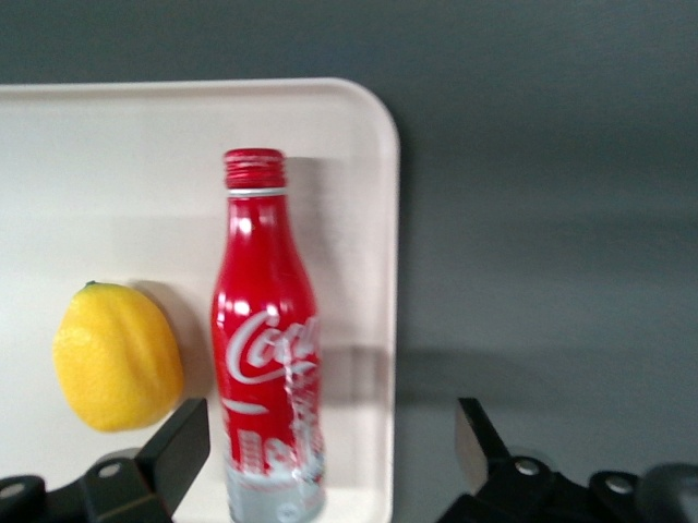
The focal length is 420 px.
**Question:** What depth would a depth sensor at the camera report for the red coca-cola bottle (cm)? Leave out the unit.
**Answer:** 17.4

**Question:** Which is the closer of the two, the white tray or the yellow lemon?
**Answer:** yellow lemon

